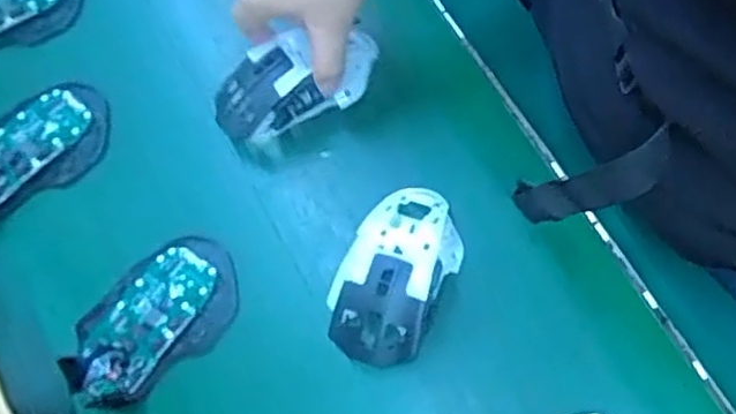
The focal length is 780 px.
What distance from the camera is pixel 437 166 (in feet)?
1.76

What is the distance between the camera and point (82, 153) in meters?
0.58

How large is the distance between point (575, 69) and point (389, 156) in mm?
158

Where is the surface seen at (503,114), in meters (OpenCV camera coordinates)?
(0.096, -0.065, 0.541)

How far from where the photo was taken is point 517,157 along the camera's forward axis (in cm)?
53.1

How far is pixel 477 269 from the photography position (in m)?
0.51

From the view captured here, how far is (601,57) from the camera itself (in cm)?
38.6

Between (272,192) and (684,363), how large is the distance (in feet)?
0.96

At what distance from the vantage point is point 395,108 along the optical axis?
56.4 cm

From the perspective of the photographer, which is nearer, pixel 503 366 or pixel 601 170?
pixel 601 170

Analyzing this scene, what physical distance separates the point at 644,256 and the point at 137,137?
0.36 metres

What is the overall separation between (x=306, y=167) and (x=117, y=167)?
13.0 centimetres

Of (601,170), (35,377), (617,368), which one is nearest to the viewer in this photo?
(601,170)

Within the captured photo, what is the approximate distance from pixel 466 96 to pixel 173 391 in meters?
0.27

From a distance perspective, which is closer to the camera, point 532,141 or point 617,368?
point 617,368

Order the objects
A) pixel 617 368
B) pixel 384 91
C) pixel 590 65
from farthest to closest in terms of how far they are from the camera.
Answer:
pixel 384 91 → pixel 617 368 → pixel 590 65

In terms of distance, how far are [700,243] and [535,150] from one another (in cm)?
16.3

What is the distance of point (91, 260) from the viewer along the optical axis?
1.815 ft

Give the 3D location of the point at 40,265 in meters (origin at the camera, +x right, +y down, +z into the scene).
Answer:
(-0.205, 0.038, 0.553)

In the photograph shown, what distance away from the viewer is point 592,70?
1.329ft

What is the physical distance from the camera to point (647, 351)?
1.533ft

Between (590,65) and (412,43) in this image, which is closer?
(590,65)

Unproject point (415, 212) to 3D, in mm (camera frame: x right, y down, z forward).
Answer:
(33, 4, 514)
